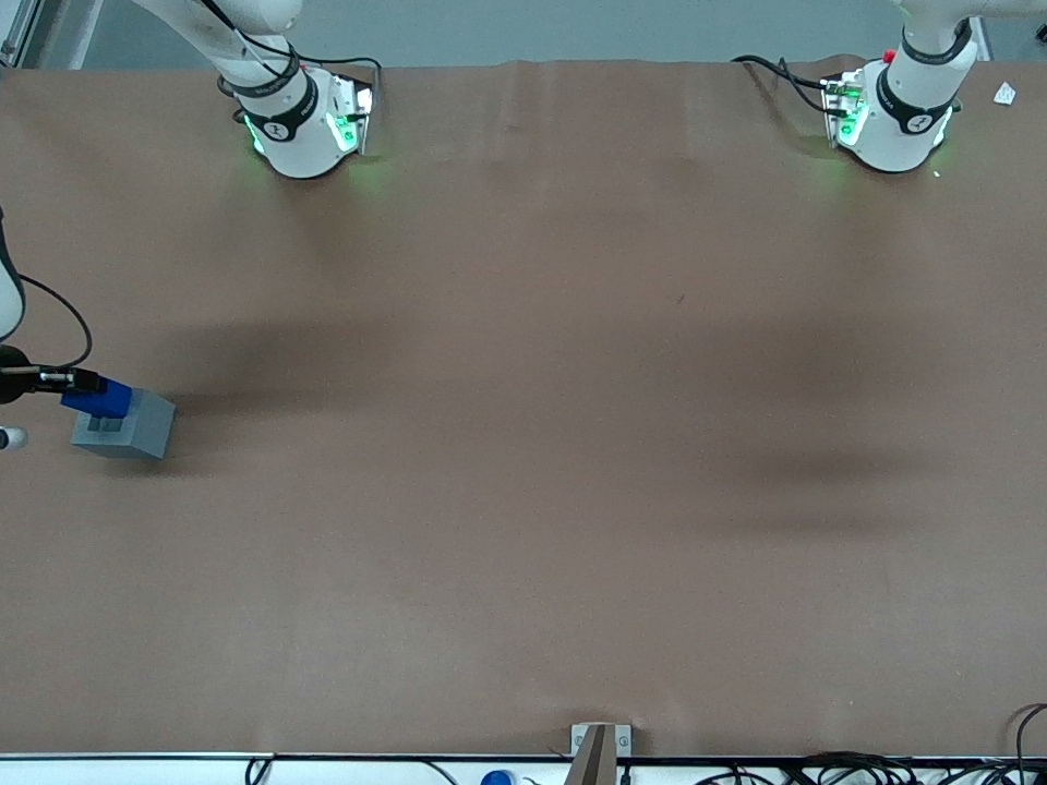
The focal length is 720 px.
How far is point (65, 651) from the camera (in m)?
1.016
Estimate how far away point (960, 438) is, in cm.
110.1
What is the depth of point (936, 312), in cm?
117.8
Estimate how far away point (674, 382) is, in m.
1.146
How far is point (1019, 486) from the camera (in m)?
1.076
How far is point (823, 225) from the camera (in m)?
1.244
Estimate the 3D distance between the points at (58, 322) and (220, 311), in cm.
27.2
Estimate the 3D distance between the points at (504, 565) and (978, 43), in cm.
103.1
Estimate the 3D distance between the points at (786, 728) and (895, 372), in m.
0.560
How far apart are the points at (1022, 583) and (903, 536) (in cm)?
17.3
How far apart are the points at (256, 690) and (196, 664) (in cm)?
9.7
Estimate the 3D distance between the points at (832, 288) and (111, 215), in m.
1.265
